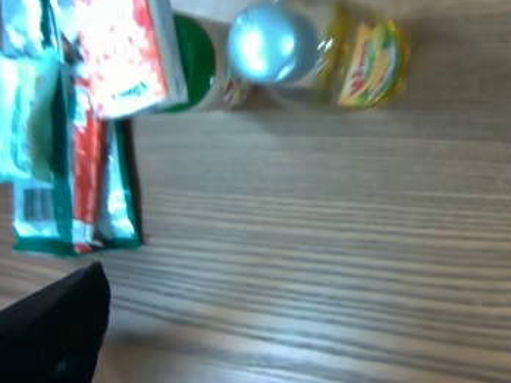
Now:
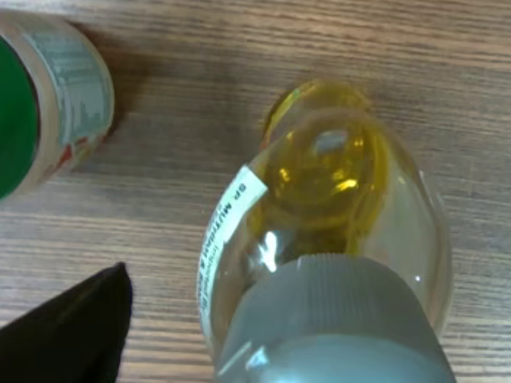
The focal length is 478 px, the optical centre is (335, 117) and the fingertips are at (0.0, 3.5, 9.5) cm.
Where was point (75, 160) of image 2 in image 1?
[236, 93]
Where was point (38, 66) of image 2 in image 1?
[216, 39]
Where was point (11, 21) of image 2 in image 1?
[209, 24]
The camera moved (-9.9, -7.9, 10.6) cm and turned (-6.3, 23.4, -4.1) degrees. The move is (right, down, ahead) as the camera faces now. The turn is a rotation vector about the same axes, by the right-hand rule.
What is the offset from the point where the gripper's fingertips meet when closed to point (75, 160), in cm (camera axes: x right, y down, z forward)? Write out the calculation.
In image 1: (236, 93)
Lens distortion: small
Corrected for the turn = (236, 93) rotated by (6.3, -23.4, 4.1) degrees = (0, 12)
Parallax in y = 12 - 160 = -148 px
Pixels from centre = 12 - 117 = -105 px
Depth = (focal length · move down - pixels from centre · move ahead) / parallax = (478 · (-7.9) - (-105) · 10.6) / (-148) = (-3776.2 - (-1113)) / (-148) = -2663.2 / (-148) = 18.0 cm
Right of the camera = (x - centre x) · depth / focal length = (75 - 335) · 18.0 / 478 = -9.8 cm
Down from the camera = (y - centre y) · depth / focal length = (160 - 117) · 18.0 / 478 = 1.6 cm
From the fingertips = (right, down, depth) - fingertips = (-9.8, 1.6, 18.0) - (0.0, 3.5, 9.5) = (-9.8, -1.9, 8.5) cm
Between the fingers? no
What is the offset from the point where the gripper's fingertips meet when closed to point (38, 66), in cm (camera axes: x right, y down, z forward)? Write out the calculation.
In image 1: (216, 39)
Lens distortion: small
Corrected for the turn = (216, 39) rotated by (6.3, -23.4, 4.1) degrees = (-28, -60)
Parallax in y = -60 - 66 = -126 px
Pixels from centre = -60 - 117 = -177 px
Depth = (focal length · move down - pixels from centre · move ahead) / parallax = (478 · (-7.9) - (-177) · 10.6) / (-126) = (-3776.2 - (-1876.2)) / (-126) = -1900 / (-126) = 15.1 cm
Right of the camera = (x - centre x) · depth / focal length = (38 - 335) · 15.1 / 478 = -9.4 cm
Down from the camera = (y - centre y) · depth / focal length = (66 - 117) · 15.1 / 478 = -1.6 cm
From the fingertips = (right, down, depth) - fingertips = (-9.4, -1.6, 15.1) - (0.0, 3.5, 9.5) = (-9.4, -5.1, 5.6) cm
Between the fingers? no
